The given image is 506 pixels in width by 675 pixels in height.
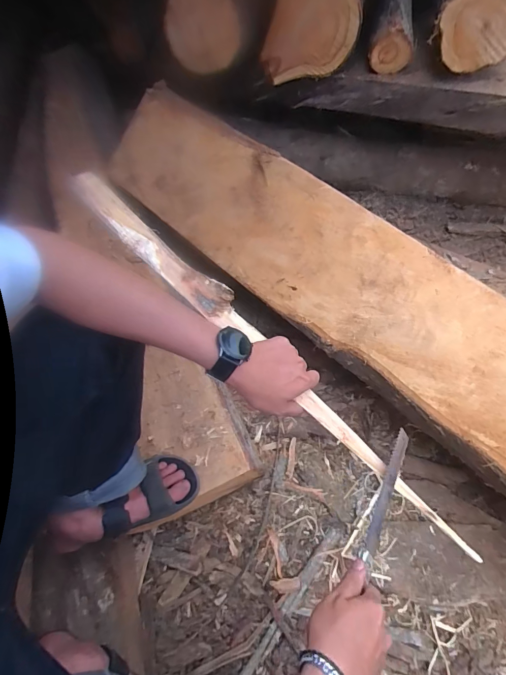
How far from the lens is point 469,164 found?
3.777 feet

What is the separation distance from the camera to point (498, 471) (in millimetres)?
643

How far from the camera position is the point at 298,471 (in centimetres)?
87.9

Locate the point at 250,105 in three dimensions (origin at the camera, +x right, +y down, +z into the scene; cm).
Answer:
(-0.8, -76.3, 120.4)

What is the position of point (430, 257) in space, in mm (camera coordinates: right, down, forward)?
(334, -150, 688)

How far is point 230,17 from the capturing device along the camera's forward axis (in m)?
0.912

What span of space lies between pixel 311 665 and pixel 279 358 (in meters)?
0.296

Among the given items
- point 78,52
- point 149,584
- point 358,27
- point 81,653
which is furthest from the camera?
point 78,52

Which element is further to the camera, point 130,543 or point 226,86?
point 226,86

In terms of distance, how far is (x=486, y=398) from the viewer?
2.111ft

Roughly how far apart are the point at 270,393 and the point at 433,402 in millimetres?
402

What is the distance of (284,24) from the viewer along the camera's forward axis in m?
0.891

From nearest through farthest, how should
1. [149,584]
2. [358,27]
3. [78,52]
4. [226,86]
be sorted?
1. [149,584]
2. [358,27]
3. [226,86]
4. [78,52]

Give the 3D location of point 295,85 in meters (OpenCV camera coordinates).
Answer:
(0.123, -0.733, 1.063)

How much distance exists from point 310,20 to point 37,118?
0.975 meters

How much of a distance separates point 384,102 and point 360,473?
0.958 m

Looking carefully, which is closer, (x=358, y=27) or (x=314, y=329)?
(x=314, y=329)

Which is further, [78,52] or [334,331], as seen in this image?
[78,52]

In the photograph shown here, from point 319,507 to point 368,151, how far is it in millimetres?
1083

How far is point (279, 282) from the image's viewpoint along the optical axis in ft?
2.645

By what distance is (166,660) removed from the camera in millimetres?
718

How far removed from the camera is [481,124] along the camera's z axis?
2.942ft

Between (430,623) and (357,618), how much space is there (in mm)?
524
